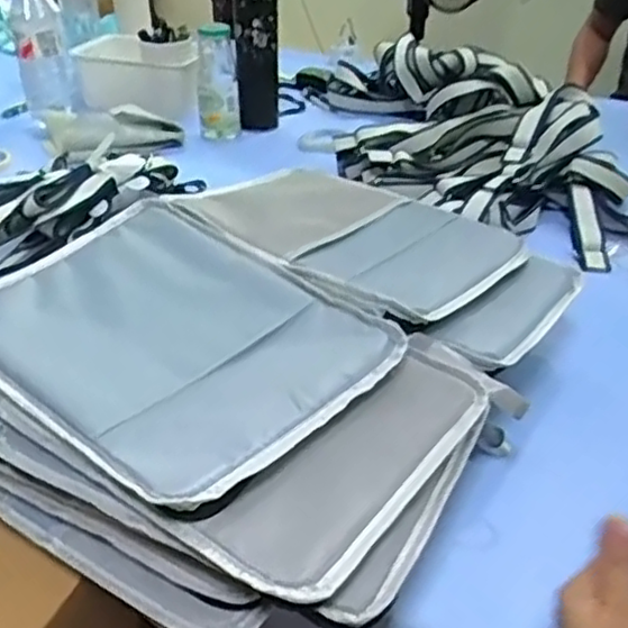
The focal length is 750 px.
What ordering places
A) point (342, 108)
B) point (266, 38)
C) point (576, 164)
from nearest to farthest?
point (576, 164) → point (266, 38) → point (342, 108)

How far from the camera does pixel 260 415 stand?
0.47 m

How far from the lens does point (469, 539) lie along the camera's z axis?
50.4 cm

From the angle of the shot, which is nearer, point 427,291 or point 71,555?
point 71,555

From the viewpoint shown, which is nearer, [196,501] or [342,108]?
[196,501]

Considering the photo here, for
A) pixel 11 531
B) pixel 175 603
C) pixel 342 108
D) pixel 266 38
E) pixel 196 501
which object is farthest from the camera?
pixel 342 108

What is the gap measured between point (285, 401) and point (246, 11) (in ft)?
2.99

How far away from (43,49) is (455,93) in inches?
25.69

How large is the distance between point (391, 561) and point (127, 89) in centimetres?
111.7

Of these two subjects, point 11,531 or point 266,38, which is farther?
point 266,38

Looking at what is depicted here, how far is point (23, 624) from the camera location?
488mm

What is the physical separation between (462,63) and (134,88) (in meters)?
0.58

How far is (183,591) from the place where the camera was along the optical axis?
0.47 m

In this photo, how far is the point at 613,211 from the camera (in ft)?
3.10

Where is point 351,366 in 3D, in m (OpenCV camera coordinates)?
(0.025, 0.036, 0.515)

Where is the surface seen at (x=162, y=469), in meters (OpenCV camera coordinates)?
(-0.087, 0.089, 0.432)

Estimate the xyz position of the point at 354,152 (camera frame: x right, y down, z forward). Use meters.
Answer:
(0.057, -0.228, 1.070)

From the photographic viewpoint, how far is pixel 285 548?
0.41 metres

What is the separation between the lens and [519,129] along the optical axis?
1.07 m

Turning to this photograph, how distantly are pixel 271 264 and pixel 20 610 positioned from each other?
1.008 feet

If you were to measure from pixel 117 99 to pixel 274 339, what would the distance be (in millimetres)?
966

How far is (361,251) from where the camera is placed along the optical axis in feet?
2.44

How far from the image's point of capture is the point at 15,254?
0.85m
